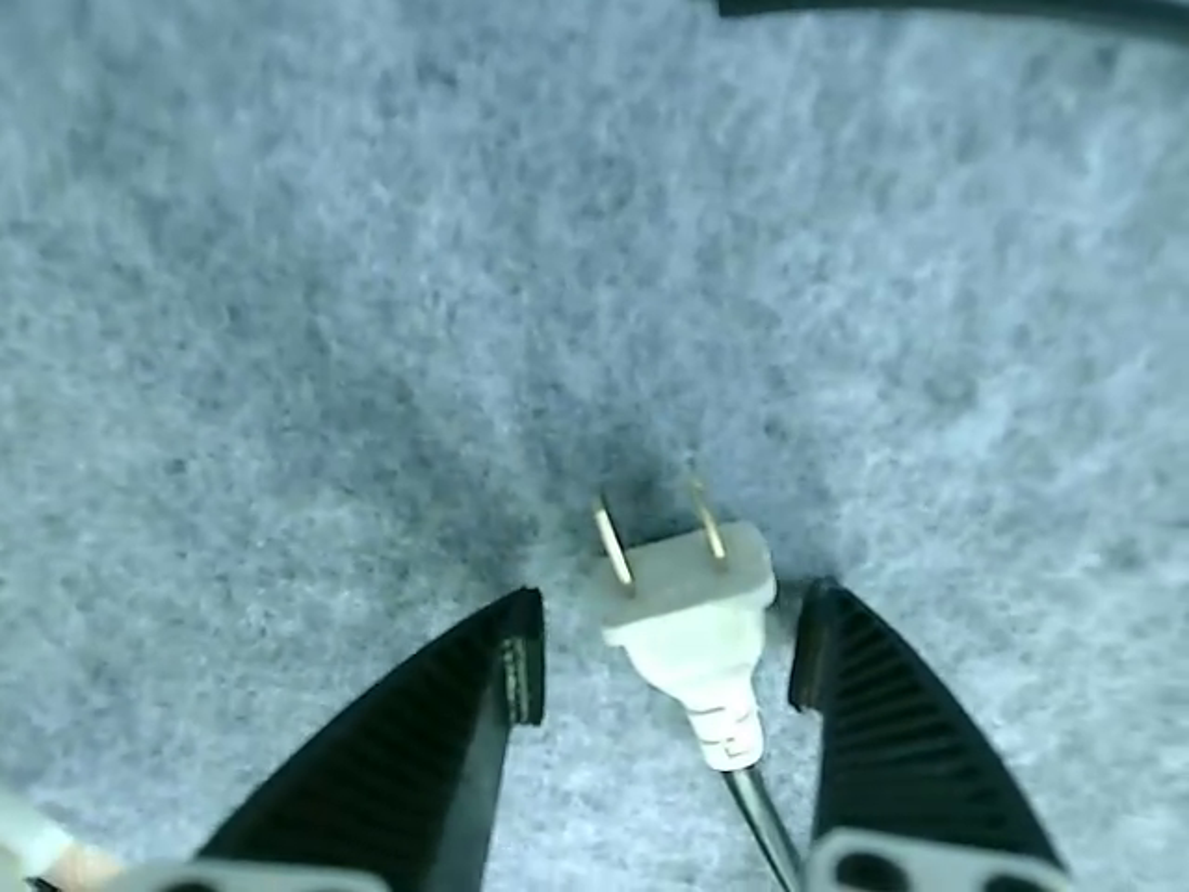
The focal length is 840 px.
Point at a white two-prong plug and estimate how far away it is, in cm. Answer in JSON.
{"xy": [688, 595], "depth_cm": 11.0}
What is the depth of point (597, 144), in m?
0.093
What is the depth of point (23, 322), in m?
0.109
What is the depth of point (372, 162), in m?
0.096
